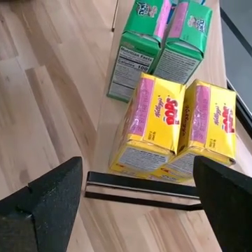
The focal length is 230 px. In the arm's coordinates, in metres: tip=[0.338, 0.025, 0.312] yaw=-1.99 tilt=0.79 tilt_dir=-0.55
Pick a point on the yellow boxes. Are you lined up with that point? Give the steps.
Yellow boxes: at (174, 133)
Going straight down, the gripper lands at: (102, 210)
Error right in the image: about 0.042 m
Error up in the image: about 0.042 m
Image right, in the arm's axes = (cos(yaw), sin(yaw)) = (cos(-1.99), sin(-1.99)) = (-0.407, -0.913)
Image up, in the arm's axes = (-sin(yaw), cos(yaw)) = (0.913, -0.407)
Move = error right * image right + error up * image up = 0.042 * (-0.407, -0.913) + 0.042 * (0.913, -0.407) = (0.021, -0.055) m
Goal = tip + move = (0.338, 0.025) + (0.021, -0.055) = (0.359, -0.030) m
Length of the move = sqrt(0.021^2 + (-0.055)^2) = 0.059 m
Lined up (within 0.02 m)? 0.059 >= 0.02, so no
